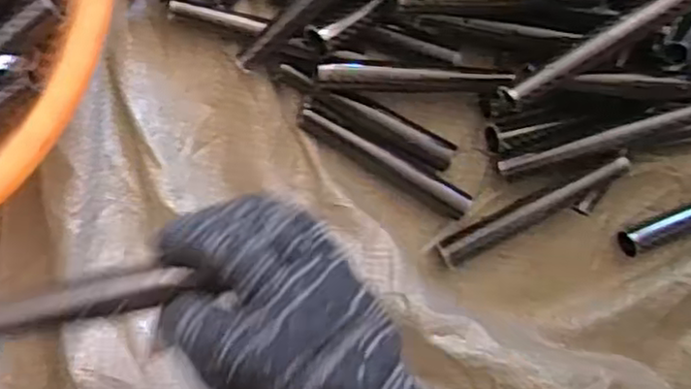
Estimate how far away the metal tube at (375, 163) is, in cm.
54.2
